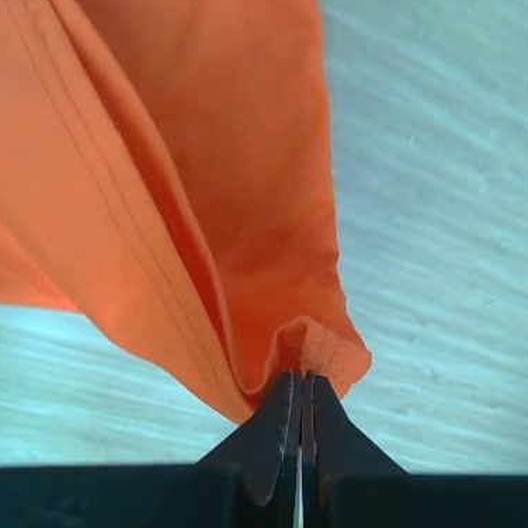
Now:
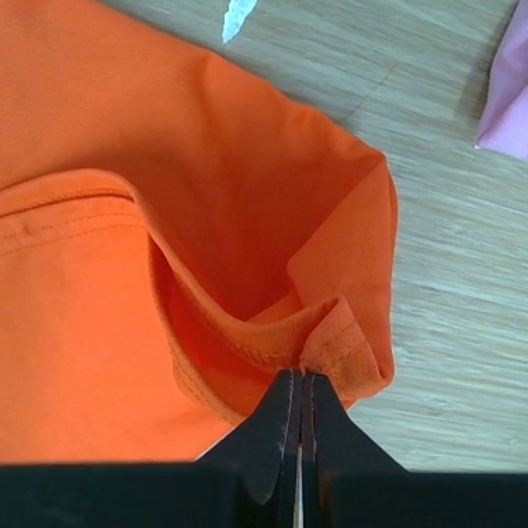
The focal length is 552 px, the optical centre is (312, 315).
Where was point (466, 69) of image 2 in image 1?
out of view
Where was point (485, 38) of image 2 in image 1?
out of view
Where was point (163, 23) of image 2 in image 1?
out of view
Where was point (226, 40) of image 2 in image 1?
out of view
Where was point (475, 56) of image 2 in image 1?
out of view
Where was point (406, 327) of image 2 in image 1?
[490, 156]
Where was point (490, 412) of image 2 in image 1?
out of view
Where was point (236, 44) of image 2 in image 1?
out of view
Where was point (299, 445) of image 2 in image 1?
on the gripper
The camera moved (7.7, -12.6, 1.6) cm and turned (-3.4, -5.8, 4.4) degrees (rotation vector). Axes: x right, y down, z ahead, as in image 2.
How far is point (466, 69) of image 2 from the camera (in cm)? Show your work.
Same point in image 1: out of view, so can't triangulate
Estimated depth ≈ 23.1 cm
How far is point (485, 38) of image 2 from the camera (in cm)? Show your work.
Same point in image 1: out of view, so can't triangulate
Estimated depth ≈ 22.7 cm
